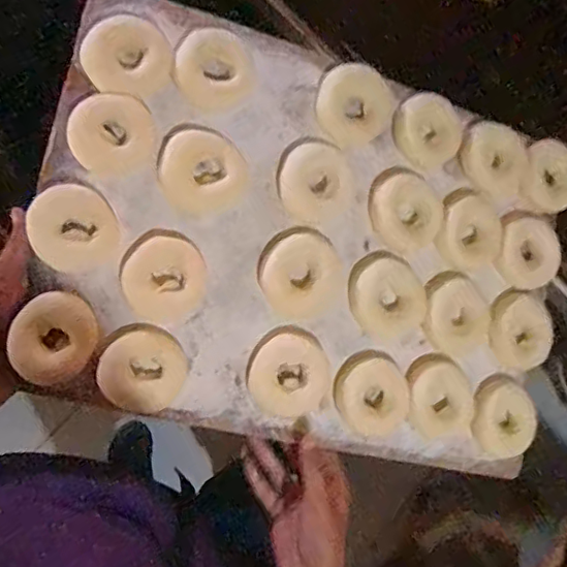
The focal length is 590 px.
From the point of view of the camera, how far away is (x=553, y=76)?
1090 millimetres

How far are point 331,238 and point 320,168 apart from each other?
0.07 metres

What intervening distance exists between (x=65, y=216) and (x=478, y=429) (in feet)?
1.69

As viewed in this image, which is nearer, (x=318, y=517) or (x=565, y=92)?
(x=318, y=517)

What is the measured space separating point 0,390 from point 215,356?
20.7cm

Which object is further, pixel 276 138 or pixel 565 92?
pixel 565 92

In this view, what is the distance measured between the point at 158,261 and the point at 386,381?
0.913 feet

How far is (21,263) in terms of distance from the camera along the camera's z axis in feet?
1.83

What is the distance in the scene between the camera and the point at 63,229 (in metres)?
0.56

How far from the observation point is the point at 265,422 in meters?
0.61

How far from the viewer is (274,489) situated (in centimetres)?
61.9

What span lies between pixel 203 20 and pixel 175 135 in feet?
0.43

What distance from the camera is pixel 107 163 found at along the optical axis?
58.2cm

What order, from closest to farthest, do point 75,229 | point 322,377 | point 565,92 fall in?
point 75,229 < point 322,377 < point 565,92

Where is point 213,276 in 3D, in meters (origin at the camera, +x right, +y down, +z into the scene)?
(-0.072, -0.007, 0.605)

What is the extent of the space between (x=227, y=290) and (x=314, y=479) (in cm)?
21.6

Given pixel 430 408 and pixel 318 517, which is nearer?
pixel 318 517

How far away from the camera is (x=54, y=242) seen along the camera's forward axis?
558mm

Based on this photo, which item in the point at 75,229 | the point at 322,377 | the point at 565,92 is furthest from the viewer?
the point at 565,92

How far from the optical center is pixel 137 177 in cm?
59.0

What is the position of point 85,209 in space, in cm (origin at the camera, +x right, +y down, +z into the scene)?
(-19.1, -7.2, 56.4)

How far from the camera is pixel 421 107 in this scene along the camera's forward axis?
686 mm

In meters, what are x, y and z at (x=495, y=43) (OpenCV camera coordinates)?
(0.390, -0.441, 1.096)
